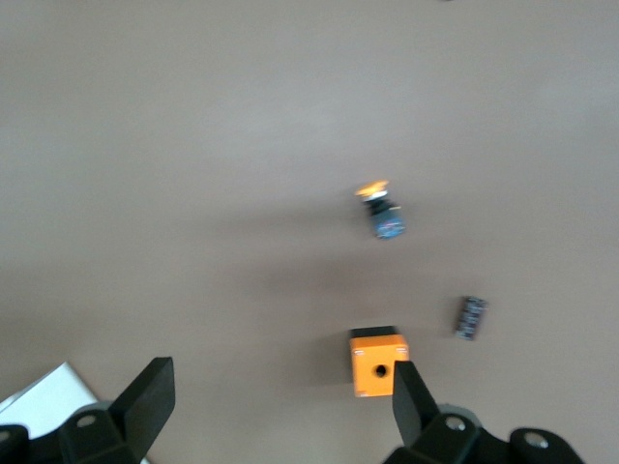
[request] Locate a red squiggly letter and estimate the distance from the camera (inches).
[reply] not in the image
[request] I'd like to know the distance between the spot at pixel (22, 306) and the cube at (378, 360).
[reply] 21.5in
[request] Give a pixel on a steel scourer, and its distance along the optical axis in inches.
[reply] no steel scourer in this image
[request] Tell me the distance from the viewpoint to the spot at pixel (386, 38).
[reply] 19.6in
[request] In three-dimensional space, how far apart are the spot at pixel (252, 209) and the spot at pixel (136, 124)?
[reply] 7.8in
